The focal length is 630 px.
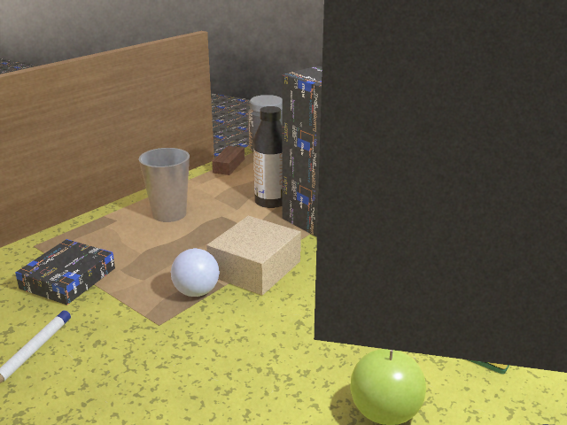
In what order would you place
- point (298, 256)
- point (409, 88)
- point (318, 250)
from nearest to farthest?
point (409, 88) → point (318, 250) → point (298, 256)

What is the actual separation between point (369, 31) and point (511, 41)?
0.077 m

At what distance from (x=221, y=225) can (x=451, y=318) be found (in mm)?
520

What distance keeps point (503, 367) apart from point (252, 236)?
0.327 m

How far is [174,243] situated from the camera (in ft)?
2.840

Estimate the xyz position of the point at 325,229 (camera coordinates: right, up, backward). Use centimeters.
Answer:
(2.8, -1.1, -42.1)

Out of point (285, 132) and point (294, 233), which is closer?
point (294, 233)

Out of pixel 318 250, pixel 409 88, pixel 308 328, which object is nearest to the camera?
pixel 409 88

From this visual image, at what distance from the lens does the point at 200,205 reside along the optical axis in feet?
3.162

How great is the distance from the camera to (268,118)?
0.902m

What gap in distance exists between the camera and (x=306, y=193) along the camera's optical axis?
0.867 m

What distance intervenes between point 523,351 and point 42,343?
0.484m

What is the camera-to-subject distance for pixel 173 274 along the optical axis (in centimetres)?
73.3

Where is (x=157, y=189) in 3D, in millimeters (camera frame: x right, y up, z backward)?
(-177, 33, -887)

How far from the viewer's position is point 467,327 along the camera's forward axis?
0.435 m

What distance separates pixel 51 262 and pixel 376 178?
51.5cm

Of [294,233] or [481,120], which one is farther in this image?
[294,233]

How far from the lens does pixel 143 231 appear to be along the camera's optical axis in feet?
2.932

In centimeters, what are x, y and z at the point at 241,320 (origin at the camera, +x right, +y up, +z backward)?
(-4.8, -12.2, -71.7)

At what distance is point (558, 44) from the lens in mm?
340

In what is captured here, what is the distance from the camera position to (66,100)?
1.244 metres

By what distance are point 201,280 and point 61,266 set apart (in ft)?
0.592

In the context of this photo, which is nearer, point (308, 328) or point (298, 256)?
point (308, 328)
